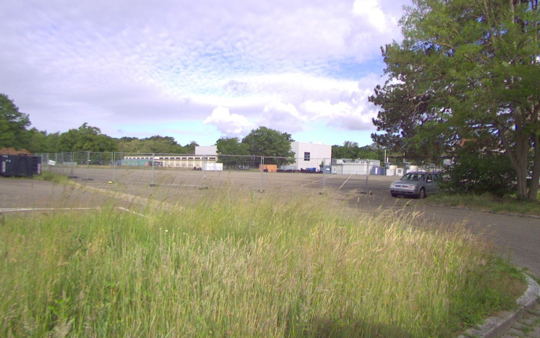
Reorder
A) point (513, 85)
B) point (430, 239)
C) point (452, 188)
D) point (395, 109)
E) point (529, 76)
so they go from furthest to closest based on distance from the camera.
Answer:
1. point (395, 109)
2. point (452, 188)
3. point (513, 85)
4. point (529, 76)
5. point (430, 239)

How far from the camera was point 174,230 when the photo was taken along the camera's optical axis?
4.95m

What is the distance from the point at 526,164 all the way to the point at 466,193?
2.67 metres

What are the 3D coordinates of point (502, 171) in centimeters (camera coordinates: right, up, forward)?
(1079, -14, 1762)

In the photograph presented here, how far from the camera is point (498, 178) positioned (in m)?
19.3

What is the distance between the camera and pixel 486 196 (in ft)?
56.0

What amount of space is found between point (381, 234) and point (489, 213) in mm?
10333

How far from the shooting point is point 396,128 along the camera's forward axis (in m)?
25.3

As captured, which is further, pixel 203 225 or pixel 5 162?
pixel 5 162

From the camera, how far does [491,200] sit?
15.7 metres

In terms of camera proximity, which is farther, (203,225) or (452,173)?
(452,173)

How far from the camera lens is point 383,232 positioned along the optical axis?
644 centimetres

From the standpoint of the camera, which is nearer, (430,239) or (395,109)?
(430,239)

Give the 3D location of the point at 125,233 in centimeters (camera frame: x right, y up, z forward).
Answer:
(-182, -78, 462)

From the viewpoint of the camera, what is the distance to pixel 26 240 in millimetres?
4015

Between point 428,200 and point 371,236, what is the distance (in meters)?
12.9

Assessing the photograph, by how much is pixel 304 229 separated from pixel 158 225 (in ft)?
7.44

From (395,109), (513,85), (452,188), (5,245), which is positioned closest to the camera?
(5,245)

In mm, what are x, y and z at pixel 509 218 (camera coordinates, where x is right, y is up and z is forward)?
(8042, -1603, 12748)

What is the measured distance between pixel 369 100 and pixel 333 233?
21.4 meters

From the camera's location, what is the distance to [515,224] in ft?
36.6

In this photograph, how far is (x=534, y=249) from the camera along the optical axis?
303 inches

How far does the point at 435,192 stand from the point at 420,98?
7874 millimetres
